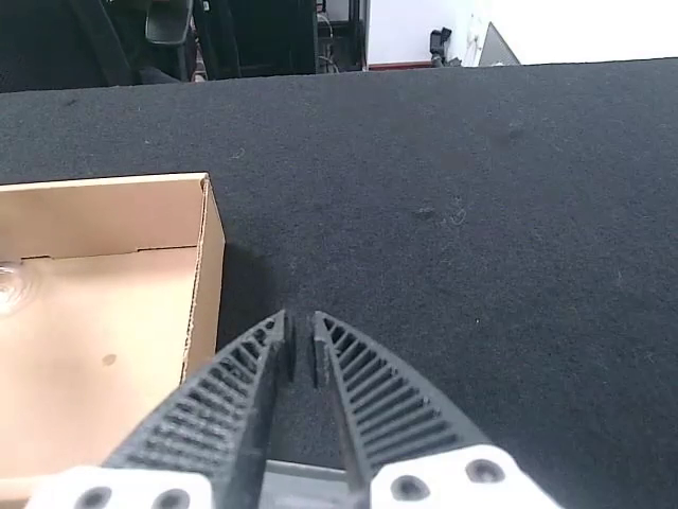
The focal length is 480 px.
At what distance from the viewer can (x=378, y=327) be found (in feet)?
0.748

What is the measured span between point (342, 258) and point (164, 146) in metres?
0.149

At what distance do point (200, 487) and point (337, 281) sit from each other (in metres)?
0.172

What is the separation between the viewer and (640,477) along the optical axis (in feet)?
0.604

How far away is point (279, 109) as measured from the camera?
0.337 m

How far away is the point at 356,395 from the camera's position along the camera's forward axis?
10.1cm

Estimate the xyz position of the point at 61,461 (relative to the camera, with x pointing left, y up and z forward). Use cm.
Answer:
(10.9, -8.5, 19.5)

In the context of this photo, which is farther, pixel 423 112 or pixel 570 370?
pixel 423 112

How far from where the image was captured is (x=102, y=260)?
25.8cm

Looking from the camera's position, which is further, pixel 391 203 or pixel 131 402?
pixel 391 203

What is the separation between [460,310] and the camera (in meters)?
0.232

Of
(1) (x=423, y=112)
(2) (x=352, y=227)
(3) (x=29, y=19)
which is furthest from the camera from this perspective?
(3) (x=29, y=19)

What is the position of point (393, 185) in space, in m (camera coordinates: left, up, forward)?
(-0.037, 0.039, 0.287)

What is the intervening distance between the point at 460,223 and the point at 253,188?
0.122 metres

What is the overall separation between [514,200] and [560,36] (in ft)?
1.564

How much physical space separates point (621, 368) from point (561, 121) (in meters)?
0.174

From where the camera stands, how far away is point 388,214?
0.273m

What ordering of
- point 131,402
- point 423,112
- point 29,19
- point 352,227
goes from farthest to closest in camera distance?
point 29,19
point 423,112
point 352,227
point 131,402

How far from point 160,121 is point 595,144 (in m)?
0.285

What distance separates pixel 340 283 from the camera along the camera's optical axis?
9.63 inches

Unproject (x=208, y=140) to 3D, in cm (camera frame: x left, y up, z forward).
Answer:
(8.1, 7.3, 31.8)

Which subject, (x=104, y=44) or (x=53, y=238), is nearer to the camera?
(x=53, y=238)

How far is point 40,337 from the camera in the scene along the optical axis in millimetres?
231
